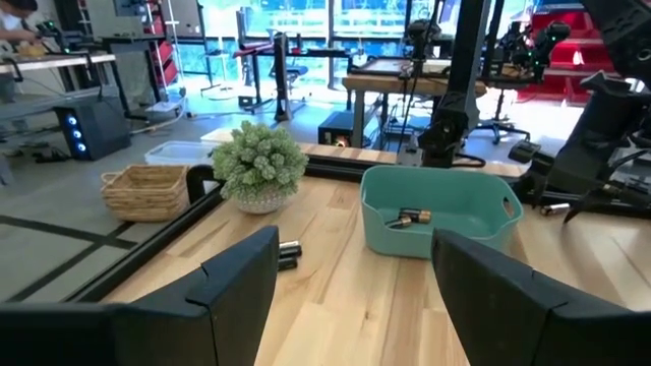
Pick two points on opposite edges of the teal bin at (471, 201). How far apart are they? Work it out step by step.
Actual size ~ 19.0 cm
Opposite edges: (362, 209), (519, 219)
Size in pixels = sqrt((519 - 362)**2 + (219 - 209)**2) = 157 px
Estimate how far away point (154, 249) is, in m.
0.454
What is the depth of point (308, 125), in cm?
377.1
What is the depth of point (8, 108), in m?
2.451
